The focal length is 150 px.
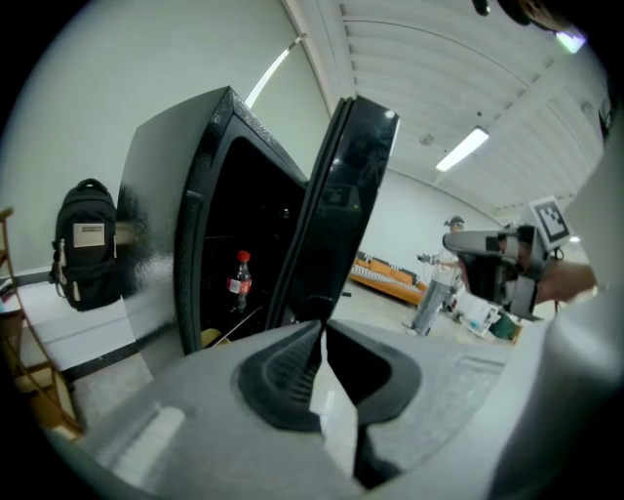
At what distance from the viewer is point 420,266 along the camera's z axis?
2.99 m

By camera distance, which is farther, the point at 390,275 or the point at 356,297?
the point at 390,275

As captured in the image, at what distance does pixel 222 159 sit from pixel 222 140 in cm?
1.9

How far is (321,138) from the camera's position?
1861 mm

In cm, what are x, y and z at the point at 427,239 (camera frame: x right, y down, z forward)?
(250.2, -22.0, 289.4)

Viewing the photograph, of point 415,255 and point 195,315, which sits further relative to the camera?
point 415,255

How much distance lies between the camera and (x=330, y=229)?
0.10 m

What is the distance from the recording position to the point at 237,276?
1.012ft

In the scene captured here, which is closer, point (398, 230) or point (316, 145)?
point (316, 145)

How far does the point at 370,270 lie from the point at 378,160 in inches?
117.33

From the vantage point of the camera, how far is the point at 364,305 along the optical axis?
205.8 cm

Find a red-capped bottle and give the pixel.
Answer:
(239, 284)

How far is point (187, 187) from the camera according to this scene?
0.10 metres

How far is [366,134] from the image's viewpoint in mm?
93

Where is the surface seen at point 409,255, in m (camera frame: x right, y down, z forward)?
(2.100, 0.135, 3.025)

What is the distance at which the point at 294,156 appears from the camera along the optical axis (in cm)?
154.9

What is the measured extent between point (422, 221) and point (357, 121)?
3673 mm

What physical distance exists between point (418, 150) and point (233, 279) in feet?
10.71
